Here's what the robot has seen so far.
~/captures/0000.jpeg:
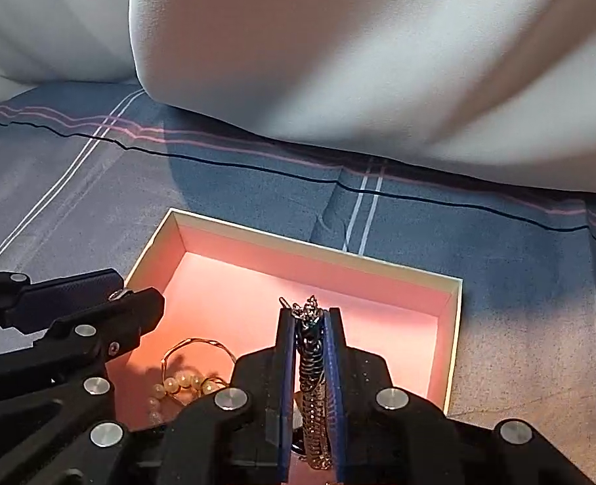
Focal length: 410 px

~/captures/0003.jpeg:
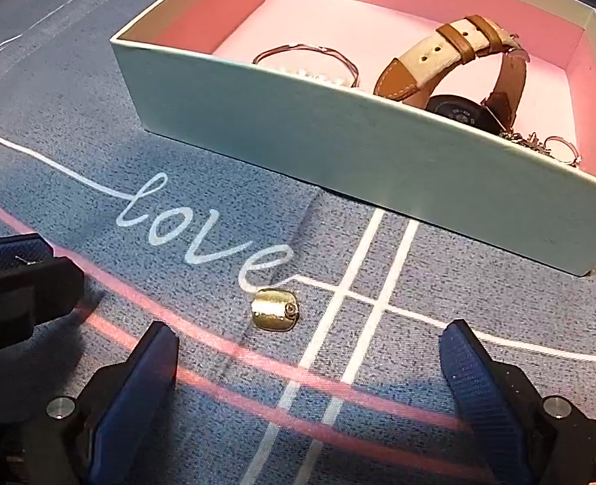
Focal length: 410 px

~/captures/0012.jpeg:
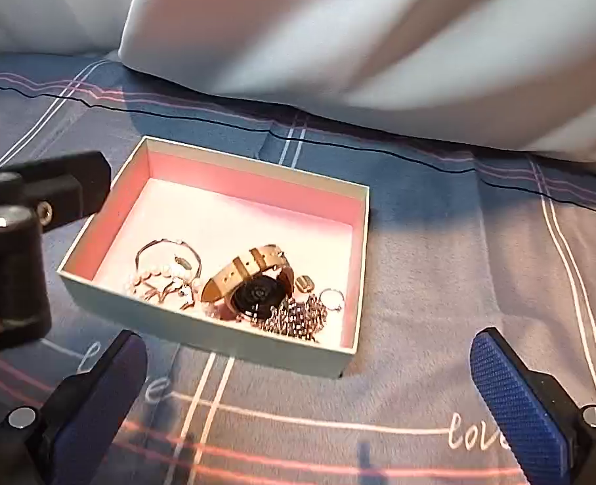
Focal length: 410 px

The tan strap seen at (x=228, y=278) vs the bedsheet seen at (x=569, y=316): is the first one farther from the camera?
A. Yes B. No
B
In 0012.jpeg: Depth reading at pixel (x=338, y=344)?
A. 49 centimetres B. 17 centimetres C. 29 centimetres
C
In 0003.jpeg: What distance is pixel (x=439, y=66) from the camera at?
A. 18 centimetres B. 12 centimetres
B
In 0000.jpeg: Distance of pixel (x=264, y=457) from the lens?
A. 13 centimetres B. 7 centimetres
B
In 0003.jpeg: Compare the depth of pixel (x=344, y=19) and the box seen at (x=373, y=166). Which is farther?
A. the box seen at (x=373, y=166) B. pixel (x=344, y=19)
B
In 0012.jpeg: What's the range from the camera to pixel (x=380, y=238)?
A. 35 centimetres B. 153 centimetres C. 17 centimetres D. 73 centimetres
A
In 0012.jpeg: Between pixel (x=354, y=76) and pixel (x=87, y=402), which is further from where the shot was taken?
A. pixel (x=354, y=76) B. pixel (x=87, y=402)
A
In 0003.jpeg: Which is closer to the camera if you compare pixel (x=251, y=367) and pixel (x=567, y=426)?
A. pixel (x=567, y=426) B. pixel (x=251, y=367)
A
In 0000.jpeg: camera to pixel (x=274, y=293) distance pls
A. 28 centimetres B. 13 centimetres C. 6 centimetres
A
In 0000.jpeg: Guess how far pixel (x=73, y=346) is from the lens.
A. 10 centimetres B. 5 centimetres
A
